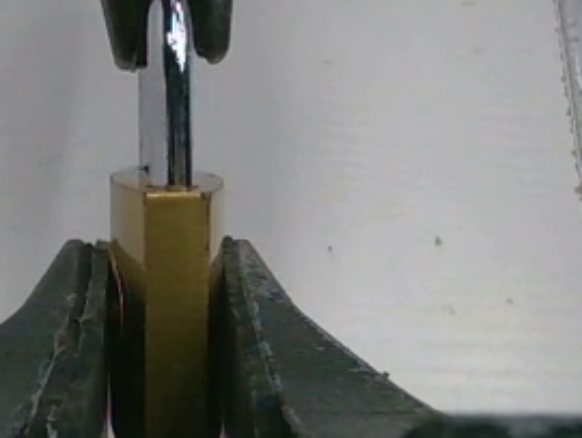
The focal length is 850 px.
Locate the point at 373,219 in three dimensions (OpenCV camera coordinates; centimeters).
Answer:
(2.2, 0.0, 23.8)

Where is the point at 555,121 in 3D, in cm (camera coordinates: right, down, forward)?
(7.6, -2.9, 25.6)

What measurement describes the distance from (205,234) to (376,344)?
0.12 meters

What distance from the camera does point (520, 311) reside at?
0.756ft

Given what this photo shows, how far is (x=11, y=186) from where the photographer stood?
23.1cm

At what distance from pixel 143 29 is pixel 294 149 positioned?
0.12 metres

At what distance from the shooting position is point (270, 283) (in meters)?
0.12

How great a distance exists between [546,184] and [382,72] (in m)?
0.06

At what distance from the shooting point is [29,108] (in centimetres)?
24.2

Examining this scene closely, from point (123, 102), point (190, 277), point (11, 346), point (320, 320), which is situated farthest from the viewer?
point (123, 102)

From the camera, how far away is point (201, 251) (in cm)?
11.6

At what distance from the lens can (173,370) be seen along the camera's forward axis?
0.375 ft

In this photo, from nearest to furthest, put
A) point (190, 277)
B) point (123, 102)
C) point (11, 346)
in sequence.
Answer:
point (11, 346) → point (190, 277) → point (123, 102)

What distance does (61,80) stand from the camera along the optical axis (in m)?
0.25

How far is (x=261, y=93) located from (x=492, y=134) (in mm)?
67

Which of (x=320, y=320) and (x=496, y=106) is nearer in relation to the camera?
(x=320, y=320)

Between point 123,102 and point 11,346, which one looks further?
point 123,102

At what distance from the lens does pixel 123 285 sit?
0.395ft

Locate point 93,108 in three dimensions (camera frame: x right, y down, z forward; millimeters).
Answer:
(-58, -32, 244)

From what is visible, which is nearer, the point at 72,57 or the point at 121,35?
the point at 121,35

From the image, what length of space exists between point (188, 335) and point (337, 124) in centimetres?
14.4

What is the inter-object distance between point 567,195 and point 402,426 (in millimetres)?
187

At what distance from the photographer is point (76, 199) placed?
0.759 ft
